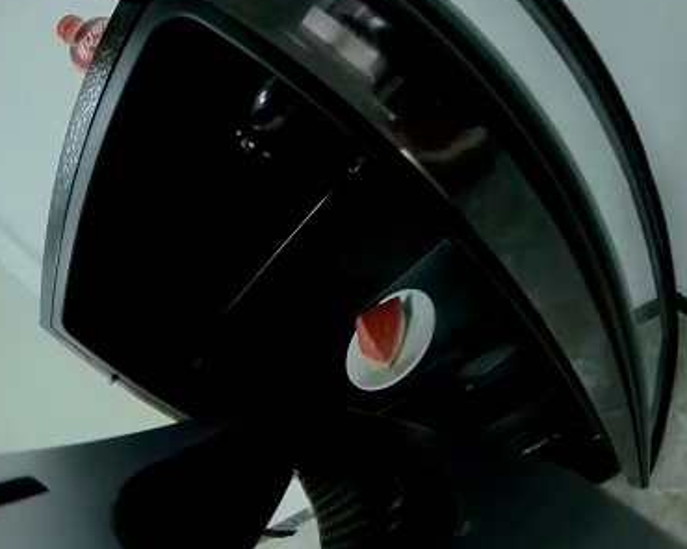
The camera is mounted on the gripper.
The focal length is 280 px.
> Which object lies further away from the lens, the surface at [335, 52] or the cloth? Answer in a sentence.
I can't tell, because I don't see any cloth.
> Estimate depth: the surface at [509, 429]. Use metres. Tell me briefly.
0.595 m, roughly.
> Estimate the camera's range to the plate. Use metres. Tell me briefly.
Roughly 0.339 m from the viewpoint.
